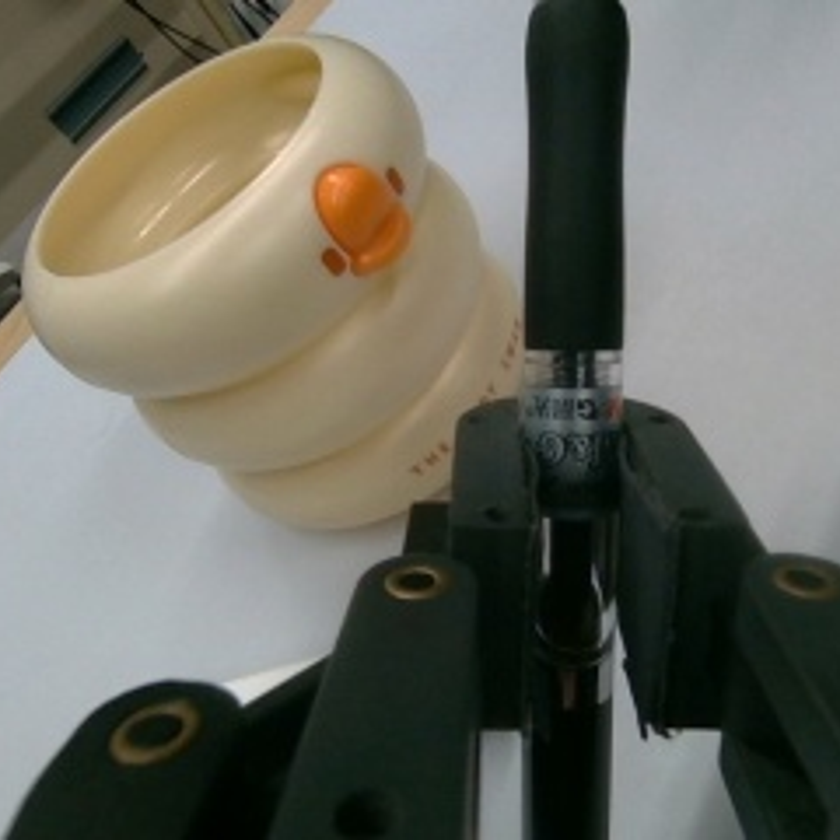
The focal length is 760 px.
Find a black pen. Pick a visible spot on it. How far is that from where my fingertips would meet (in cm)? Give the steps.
Where the fingertips would meet: pixel (549, 470), depth ≈ 11.4 cm
Black pen: pixel (568, 757), depth ≈ 8.8 cm
Forward = object depth - fingertip depth = 8.8 - 11.4 = -2.6 cm
Right of the fingertips ≈ 0.0 cm
Down from the fingertips ≈ 3.2 cm
Total distance = sqrt(forward^2 + right^2 + down^2) = sqrt((-2.6)^2 + 0.0^2 + 3.2^2) = 4.1 cm
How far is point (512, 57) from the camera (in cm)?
34.1
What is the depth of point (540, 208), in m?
0.090
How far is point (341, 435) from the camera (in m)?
0.179
